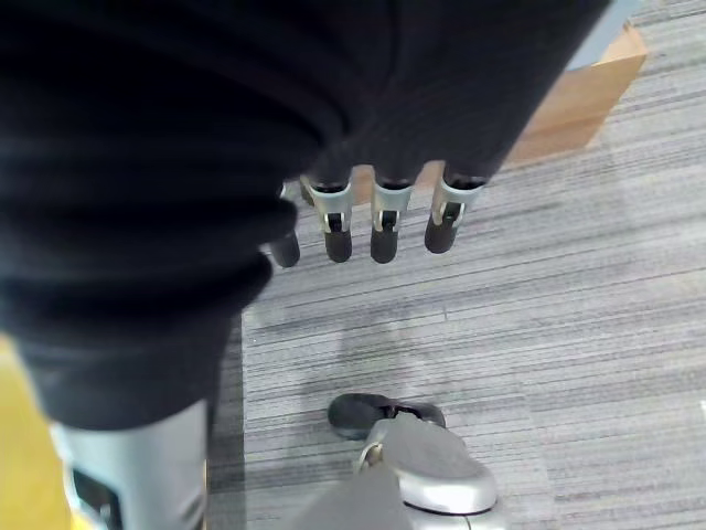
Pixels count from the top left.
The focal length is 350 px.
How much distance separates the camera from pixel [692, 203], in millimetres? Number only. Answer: 553
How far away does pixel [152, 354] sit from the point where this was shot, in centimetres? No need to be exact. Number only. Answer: 7
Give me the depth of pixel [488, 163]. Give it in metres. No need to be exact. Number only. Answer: 0.11
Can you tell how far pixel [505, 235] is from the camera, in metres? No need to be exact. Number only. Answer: 0.59
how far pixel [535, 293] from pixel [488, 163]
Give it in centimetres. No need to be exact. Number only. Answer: 53
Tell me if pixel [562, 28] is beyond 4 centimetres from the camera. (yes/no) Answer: yes
